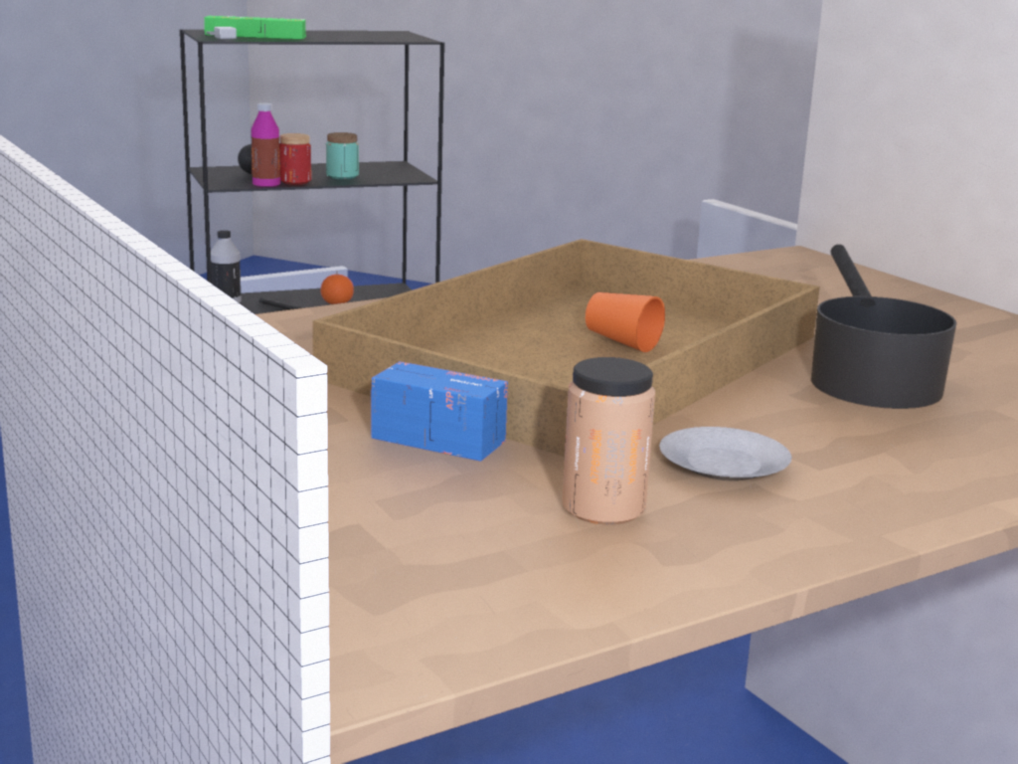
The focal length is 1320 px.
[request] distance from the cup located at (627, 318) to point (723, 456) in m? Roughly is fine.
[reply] I'd say 0.4 metres.
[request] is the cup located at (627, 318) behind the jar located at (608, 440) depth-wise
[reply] yes
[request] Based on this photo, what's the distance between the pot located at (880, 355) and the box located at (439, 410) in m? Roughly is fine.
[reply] It's about 0.6 metres.
